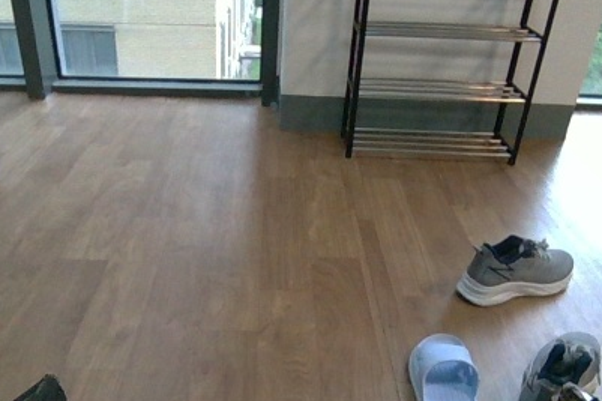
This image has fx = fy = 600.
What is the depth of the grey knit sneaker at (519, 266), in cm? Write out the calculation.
Physical span ≈ 20.6 cm
Endpoints: (461, 277), (571, 257)
Apparent span = √((571 - 461)² + (277 - 257)²) = 112 px
Distance = focal length × physical span / apparent span = 600 × 20.6 / 112 = 110.4 cm
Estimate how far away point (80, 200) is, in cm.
136.1
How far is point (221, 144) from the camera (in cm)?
168.2
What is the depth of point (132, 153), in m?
1.62
